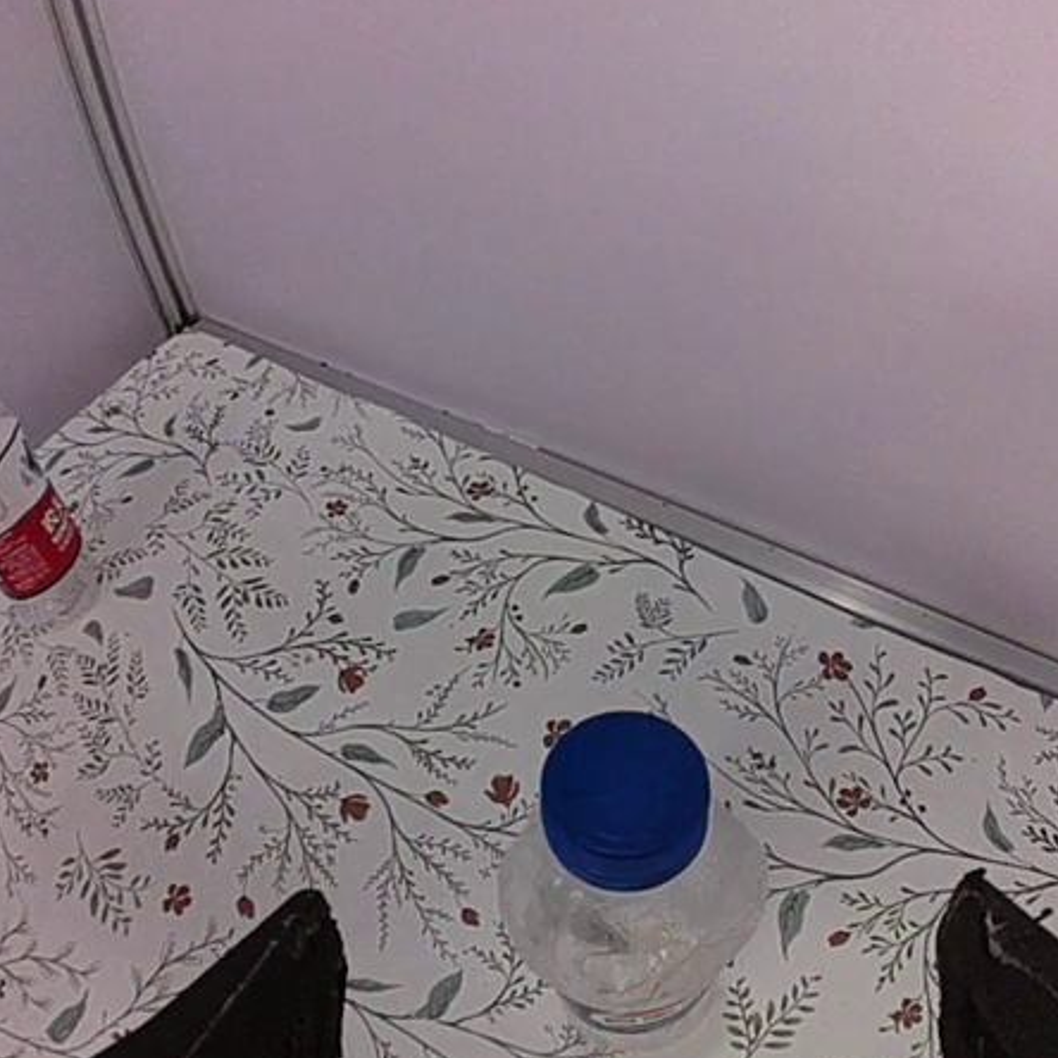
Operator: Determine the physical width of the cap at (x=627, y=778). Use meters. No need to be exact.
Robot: 0.03 m
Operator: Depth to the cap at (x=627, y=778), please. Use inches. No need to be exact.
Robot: 5 in
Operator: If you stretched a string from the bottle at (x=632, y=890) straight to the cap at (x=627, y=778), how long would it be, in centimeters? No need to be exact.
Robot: 2 cm
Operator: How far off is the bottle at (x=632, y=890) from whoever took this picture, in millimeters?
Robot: 136 mm
